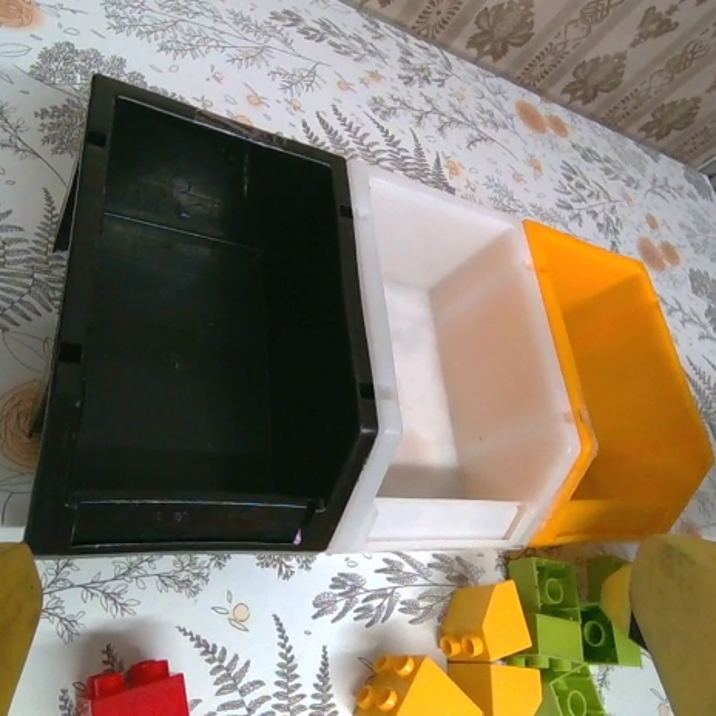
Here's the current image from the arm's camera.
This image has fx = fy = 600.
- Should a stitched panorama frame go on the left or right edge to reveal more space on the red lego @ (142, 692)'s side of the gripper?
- left
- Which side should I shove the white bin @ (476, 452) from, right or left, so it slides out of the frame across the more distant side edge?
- right
